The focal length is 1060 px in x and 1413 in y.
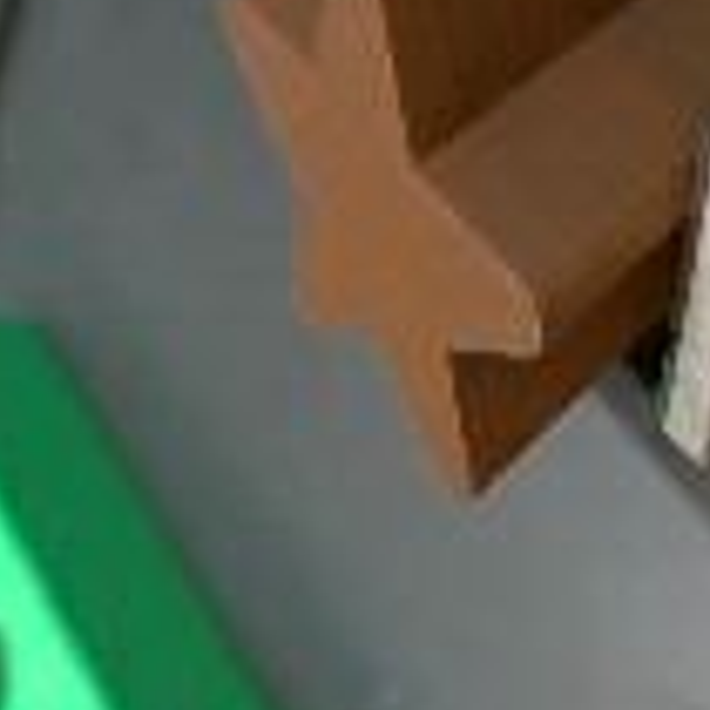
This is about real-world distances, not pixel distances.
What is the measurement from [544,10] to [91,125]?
0.853 ft

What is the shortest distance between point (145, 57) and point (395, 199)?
0.774 feet

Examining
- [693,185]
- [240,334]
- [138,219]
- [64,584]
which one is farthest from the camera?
[138,219]

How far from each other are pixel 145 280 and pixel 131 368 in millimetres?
21

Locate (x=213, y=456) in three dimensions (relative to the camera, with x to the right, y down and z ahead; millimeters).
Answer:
(-41, 23, 317)

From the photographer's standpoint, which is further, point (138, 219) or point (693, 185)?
point (138, 219)

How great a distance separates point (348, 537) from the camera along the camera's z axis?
28.3 centimetres

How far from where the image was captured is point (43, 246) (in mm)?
376

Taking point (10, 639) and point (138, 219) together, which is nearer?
point (10, 639)

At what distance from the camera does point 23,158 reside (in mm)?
386

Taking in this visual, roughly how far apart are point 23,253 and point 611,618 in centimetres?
23.9

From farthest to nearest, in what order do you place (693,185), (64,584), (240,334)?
1. (240,334)
2. (64,584)
3. (693,185)

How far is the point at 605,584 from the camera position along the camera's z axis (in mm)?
233

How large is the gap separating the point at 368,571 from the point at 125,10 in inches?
6.46

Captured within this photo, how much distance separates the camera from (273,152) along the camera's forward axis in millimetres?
307

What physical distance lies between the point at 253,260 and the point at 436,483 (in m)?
0.080

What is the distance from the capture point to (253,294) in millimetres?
310

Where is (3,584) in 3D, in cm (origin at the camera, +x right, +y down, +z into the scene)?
(-9.4, 4.7, 29.6)

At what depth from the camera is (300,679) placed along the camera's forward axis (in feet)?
0.957

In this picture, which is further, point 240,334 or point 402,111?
point 240,334

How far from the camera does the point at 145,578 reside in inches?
12.24

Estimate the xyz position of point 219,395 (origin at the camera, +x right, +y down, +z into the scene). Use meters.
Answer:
(-0.038, 0.009, 0.317)

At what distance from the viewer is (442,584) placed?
0.262 m
